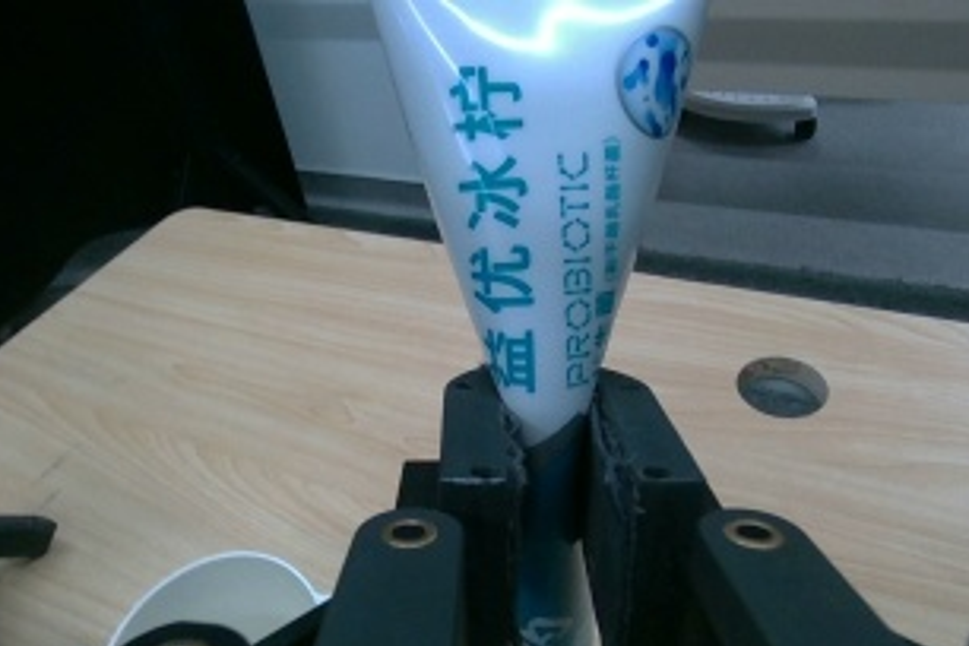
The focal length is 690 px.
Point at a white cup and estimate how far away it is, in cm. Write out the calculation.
Location: (239, 590)
Edges: (131, 610), (311, 588)
Size in pixels = √((311 - 131)² + (610 - 588)²) = 181 px
Real size ≈ 6.2 cm
Depth = focal length × real size / size in pixels = 690 × 6.2 / 181 = 23.6 cm
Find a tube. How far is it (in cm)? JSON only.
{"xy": [543, 83], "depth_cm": 6.9}
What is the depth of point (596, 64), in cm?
6.9
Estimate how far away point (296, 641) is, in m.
0.066
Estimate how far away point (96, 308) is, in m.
0.552
